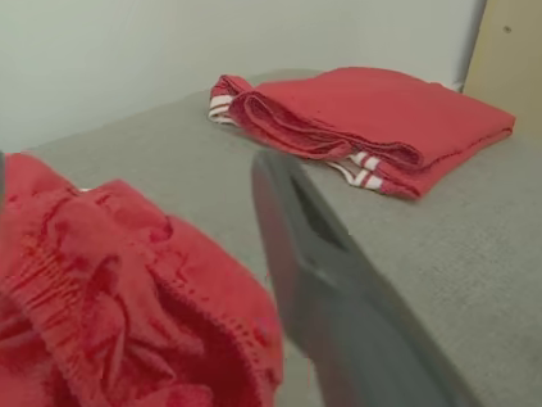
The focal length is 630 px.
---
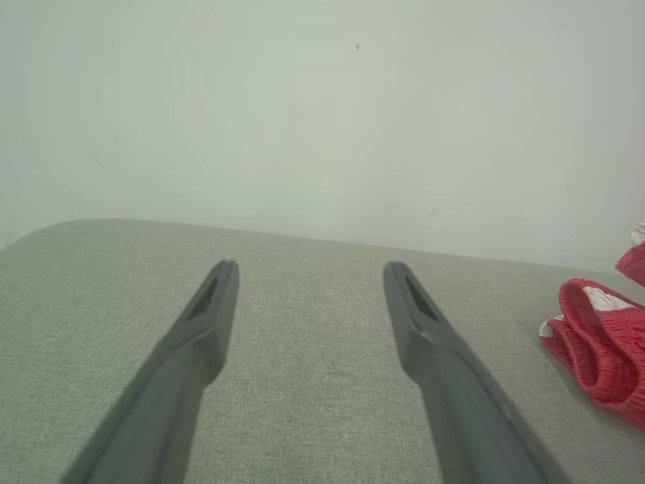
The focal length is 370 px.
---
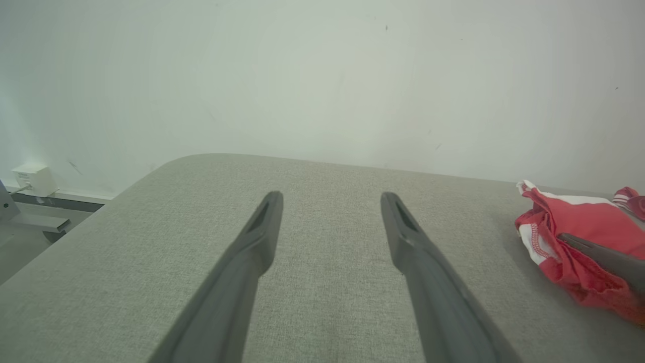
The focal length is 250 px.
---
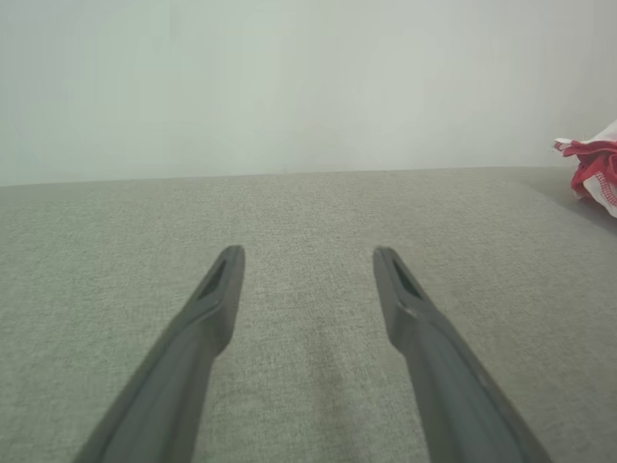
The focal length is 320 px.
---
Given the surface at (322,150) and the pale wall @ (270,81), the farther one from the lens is the surface at (322,150).
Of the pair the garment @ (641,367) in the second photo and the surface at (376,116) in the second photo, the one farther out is the surface at (376,116) in the second photo.
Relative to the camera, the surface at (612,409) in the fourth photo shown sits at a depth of 14.2 cm.
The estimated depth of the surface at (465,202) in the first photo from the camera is 46.3 cm.
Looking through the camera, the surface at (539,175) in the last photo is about 39.4 cm away.
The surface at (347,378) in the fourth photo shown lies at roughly 14.4 cm from the camera.
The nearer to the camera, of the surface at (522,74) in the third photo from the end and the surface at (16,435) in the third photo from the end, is the surface at (16,435) in the third photo from the end.
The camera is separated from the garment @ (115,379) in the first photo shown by 19.9 cm.
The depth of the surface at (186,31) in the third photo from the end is 53.7 cm.
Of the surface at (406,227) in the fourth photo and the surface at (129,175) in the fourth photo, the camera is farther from the surface at (129,175) in the fourth photo.
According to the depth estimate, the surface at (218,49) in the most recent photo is 43.2 cm from the camera.
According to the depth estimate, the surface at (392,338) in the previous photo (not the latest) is 19.2 cm from the camera.
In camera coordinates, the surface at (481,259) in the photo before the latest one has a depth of 26.4 cm.
